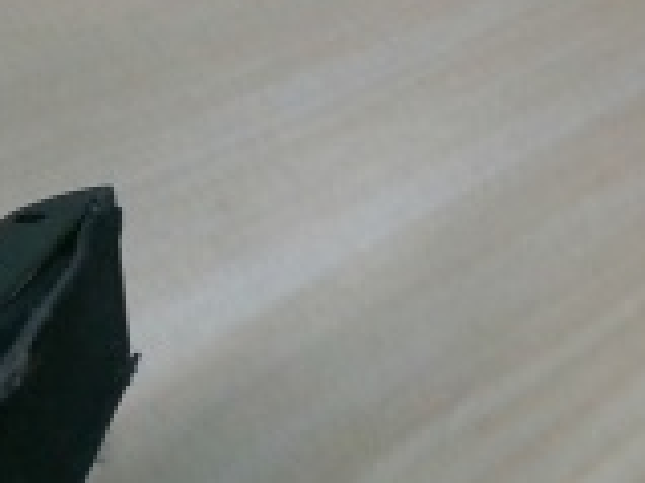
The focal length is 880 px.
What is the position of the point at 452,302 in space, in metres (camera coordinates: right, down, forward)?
(0.023, 0.011, 0.156)

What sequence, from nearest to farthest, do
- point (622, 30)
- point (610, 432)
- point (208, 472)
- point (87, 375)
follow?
1. point (87, 375)
2. point (208, 472)
3. point (610, 432)
4. point (622, 30)

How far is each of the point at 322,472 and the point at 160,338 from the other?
3.2 centimetres

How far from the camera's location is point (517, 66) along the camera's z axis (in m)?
0.19

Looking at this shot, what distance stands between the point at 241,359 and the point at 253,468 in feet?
0.06

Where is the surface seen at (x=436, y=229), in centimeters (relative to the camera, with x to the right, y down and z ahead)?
(2.1, -0.2, 16.2)

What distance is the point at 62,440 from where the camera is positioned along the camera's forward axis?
84 mm

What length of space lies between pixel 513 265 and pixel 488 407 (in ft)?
0.09

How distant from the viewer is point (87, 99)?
0.511ft

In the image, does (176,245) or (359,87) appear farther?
(359,87)

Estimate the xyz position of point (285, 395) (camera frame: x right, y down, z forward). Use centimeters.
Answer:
(-0.5, 2.4, 14.0)

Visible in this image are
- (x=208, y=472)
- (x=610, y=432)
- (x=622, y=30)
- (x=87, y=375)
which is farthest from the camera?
(x=622, y=30)

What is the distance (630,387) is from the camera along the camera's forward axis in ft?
0.52

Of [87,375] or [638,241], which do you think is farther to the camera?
[638,241]

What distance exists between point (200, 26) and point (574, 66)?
0.08 meters

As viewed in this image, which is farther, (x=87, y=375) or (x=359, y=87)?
(x=359, y=87)

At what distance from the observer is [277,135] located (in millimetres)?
163

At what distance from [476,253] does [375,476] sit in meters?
0.05

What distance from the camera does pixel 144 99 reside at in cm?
15.9

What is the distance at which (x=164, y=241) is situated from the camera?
0.482 ft

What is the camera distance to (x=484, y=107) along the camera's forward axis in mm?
180

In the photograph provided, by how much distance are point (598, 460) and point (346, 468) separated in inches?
1.75

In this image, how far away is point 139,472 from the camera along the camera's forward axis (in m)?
0.13
